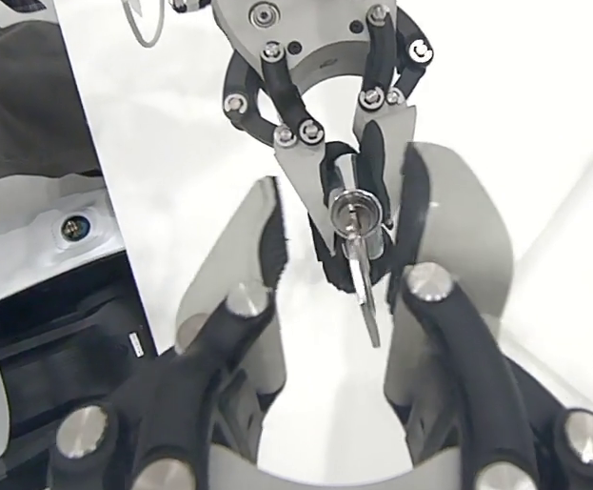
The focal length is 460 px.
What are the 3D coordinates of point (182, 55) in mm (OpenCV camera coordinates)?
(-138, -215, 515)

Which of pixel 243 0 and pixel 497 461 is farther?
pixel 243 0

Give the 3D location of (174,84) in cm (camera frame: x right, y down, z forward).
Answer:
(-14.4, -18.0, 51.4)

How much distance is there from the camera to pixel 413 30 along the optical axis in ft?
0.58

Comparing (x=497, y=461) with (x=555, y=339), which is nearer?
(x=497, y=461)

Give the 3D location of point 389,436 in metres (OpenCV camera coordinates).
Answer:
(0.085, 0.185, 0.459)

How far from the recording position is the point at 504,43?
0.46m

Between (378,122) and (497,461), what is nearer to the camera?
(497,461)

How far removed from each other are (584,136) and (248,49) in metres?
0.42

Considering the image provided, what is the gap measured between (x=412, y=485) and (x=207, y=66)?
51.8 cm

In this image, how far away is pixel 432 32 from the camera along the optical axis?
0.48 m

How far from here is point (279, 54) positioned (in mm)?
168

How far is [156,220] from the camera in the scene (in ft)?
1.66

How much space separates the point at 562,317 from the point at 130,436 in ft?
1.49

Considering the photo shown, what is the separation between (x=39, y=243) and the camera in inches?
31.81

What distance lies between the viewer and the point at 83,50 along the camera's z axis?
20.95 inches

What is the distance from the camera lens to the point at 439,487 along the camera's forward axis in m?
0.06

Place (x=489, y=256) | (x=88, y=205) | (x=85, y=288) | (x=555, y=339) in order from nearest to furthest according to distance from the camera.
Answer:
(x=489, y=256) < (x=555, y=339) < (x=88, y=205) < (x=85, y=288)

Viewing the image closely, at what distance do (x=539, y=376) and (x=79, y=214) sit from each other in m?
0.72

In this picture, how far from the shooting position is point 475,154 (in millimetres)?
464

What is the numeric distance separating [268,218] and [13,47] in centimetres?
61.2

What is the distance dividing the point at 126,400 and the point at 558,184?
1.577 feet

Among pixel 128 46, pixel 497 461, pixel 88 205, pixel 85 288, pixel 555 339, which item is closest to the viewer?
pixel 497 461
